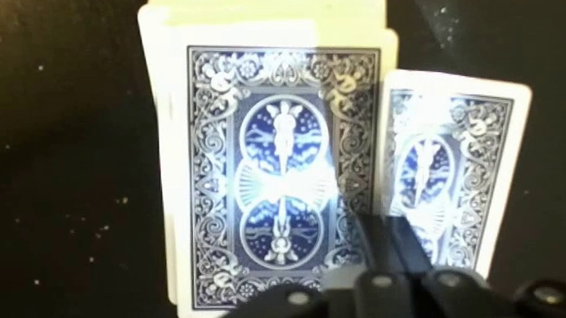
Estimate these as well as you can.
<question>What's the depth of the single card at (458,158) in this frame?
[A] 0.091 meters
[B] 0.179 meters
[C] 0.065 meters
[D] 0.128 meters</question>
<answer>[B]</answer>
<question>Compared with point (256,253), is point (533,289) farther from the camera?
[A] Yes
[B] No</question>
<answer>[B]</answer>
<question>Could you estimate how far point (469,38) is from the camera?
[A] 0.328 meters
[B] 0.181 meters</question>
<answer>[B]</answer>
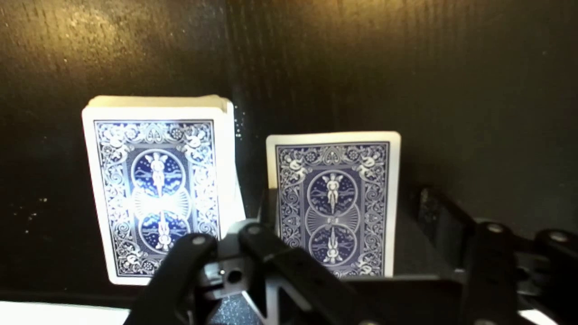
<question>What's the depth of the blue-backed playing card at (333,203) in this frame?
[A] 0.115 meters
[B] 0.080 meters
[C] 0.055 meters
[D] 0.167 meters</question>
<answer>[D]</answer>
<question>Compared with point (311,271), is point (379,48) farther from the camera?
[A] No
[B] Yes</question>
<answer>[B]</answer>
<question>Could you estimate how far point (33,304) is from the camera?
[A] 0.303 meters
[B] 0.116 meters
[C] 0.490 meters
[D] 0.187 meters</question>
<answer>[D]</answer>
